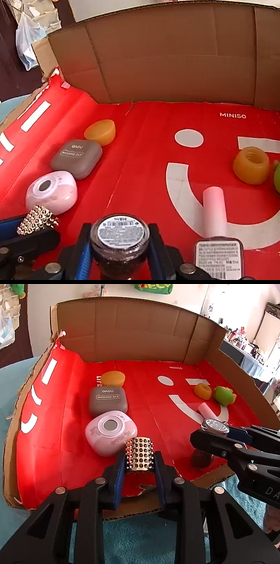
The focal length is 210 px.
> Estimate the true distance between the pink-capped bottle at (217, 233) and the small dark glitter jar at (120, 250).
2.8 inches
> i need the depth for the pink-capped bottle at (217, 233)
4.7 inches
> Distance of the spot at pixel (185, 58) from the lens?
9.7 inches
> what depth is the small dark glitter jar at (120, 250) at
3.4 inches
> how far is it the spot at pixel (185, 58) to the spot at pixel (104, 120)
5.1 inches
